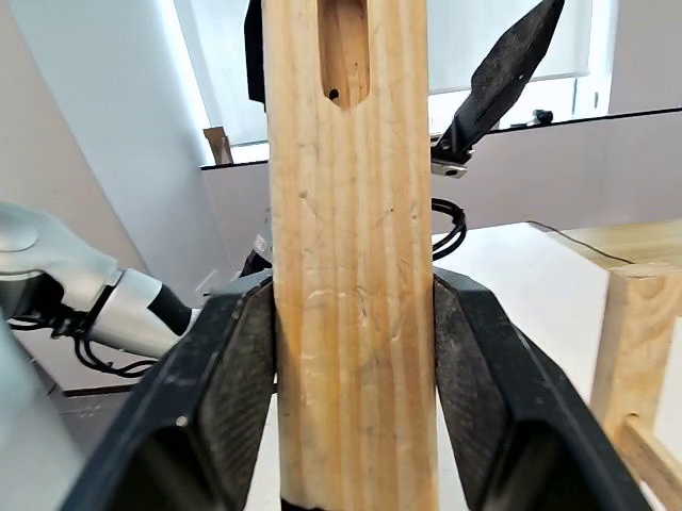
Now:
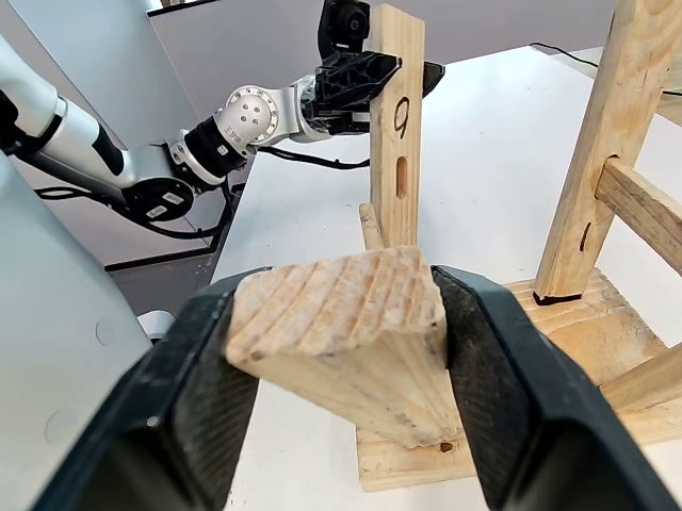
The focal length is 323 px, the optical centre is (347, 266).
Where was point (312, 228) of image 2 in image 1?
hidden
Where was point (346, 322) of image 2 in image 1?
moved
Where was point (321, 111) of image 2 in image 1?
hidden
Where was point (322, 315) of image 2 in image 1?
moved
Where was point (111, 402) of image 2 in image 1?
on the gripper
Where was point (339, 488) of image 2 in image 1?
out of view
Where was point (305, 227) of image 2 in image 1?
hidden
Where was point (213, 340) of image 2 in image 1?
on the gripper
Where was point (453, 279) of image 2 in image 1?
on the gripper
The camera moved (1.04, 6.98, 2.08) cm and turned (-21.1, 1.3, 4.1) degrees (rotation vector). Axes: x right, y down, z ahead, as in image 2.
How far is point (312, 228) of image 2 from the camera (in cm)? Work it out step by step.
Match in image 1: hidden, so can't triangulate
Estimated depth ≈ 47.8 cm
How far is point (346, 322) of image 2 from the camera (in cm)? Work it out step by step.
Match in image 1: it moved, so can't triangulate
Estimated depth ≈ 7.1 cm
